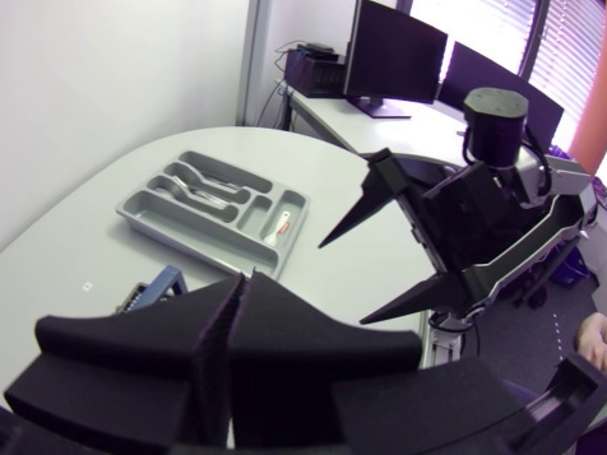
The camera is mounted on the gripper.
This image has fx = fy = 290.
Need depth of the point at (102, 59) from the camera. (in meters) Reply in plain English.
Maybe 0.498 m.
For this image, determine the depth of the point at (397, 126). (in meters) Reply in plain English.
About 1.312 m.
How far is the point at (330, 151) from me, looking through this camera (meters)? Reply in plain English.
I'd say 0.964 m.
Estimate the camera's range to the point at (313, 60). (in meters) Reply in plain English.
It's roughly 1.176 m from the lens.
